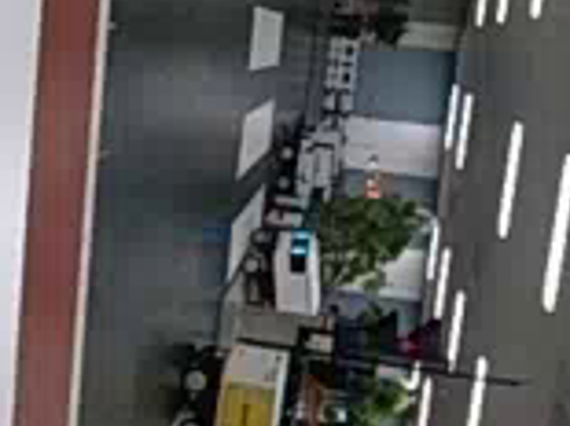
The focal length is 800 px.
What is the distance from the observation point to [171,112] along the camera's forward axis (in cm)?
439.7

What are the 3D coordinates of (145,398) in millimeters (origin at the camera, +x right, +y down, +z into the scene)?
(-806, 1058, 4688)

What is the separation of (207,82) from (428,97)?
7.813 m

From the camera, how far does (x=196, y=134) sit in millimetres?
5076

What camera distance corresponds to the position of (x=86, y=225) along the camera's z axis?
129.14 inches

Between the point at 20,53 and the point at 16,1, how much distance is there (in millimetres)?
35

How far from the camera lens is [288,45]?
914.4 cm

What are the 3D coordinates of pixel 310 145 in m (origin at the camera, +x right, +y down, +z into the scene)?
(0.312, -0.851, 9.817)

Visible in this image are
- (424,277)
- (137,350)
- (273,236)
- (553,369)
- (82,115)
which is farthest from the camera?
(424,277)

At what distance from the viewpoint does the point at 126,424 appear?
4.346m

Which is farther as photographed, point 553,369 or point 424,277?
point 424,277

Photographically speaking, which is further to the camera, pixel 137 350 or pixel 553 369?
pixel 553 369

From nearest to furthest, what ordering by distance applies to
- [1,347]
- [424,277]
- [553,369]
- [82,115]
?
[1,347]
[82,115]
[553,369]
[424,277]

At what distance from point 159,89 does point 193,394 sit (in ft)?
8.036

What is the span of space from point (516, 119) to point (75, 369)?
647.4 cm

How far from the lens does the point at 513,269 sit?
26.780 feet

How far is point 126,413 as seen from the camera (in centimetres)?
432.1

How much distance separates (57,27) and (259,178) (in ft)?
17.342

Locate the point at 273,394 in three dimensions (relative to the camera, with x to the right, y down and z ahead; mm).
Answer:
(-77, 1199, 5436)

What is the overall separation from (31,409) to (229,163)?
3.500 meters

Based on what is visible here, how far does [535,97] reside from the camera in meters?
8.019

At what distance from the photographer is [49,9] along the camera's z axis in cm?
263.4
